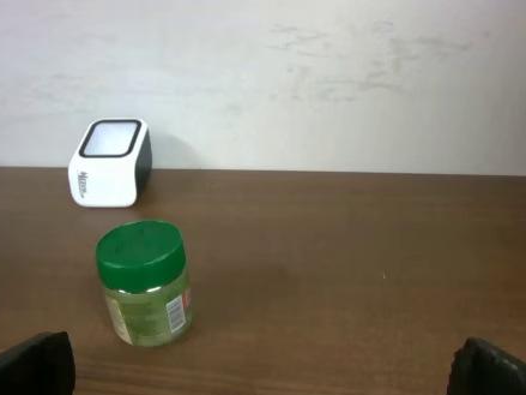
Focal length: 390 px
(1) Relative to the jar located at x=140, y=250, is steering to the right a move toward or away from it?
Solution: away from
(2) If this photo were flipped top to bottom, which half would the jar located at x=140, y=250 appear in, right or left?
Solution: left
